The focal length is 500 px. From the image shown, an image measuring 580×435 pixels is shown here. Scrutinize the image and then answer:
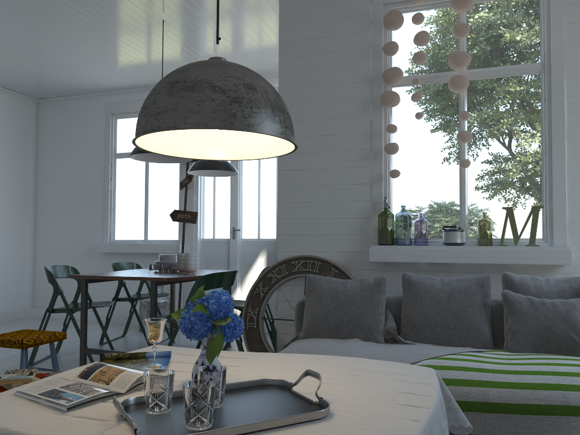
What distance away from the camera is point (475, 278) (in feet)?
11.9

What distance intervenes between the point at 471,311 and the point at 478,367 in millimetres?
666

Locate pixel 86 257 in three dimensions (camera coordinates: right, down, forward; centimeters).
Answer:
(-328, 50, 812)

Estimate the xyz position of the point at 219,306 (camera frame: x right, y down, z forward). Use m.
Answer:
(-0.24, 0.28, 1.74)

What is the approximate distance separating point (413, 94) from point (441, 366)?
7.37 feet

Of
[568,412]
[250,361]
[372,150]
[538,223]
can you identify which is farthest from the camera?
[372,150]

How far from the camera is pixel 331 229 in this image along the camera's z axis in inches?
174

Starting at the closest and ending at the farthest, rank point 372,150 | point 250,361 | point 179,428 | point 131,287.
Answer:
point 179,428 → point 250,361 → point 372,150 → point 131,287

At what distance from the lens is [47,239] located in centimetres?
839

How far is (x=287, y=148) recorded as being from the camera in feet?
6.52

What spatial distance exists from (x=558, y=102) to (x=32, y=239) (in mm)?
7959

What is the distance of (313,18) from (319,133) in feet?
3.45

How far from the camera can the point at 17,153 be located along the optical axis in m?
8.18

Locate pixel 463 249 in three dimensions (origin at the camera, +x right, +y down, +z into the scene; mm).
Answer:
(1348, 178, 3899)

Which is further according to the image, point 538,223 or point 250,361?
point 538,223

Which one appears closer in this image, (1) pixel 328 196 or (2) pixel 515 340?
(2) pixel 515 340

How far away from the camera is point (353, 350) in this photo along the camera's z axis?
326 centimetres

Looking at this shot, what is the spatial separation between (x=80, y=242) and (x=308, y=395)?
24.1 ft

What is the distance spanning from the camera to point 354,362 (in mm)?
2197

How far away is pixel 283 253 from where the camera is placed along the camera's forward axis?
455cm

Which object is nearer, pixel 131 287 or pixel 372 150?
pixel 372 150

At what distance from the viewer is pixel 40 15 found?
212 inches

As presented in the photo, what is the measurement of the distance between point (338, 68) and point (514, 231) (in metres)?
2.02
